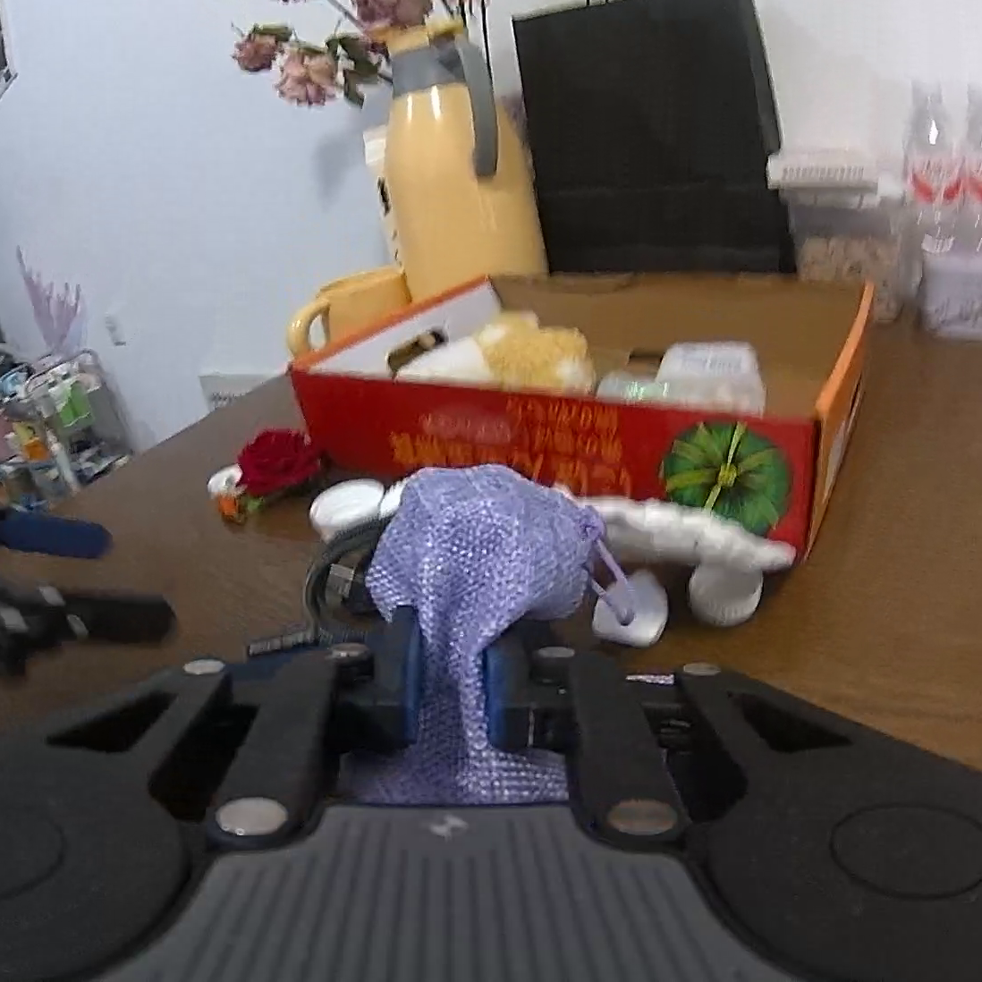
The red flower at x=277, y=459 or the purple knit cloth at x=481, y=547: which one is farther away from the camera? the red flower
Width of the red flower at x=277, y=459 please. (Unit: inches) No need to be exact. about 2 inches
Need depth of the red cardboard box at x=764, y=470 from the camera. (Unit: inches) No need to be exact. about 10 inches
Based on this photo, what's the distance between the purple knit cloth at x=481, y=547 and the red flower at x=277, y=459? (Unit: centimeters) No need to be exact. about 31 centimeters
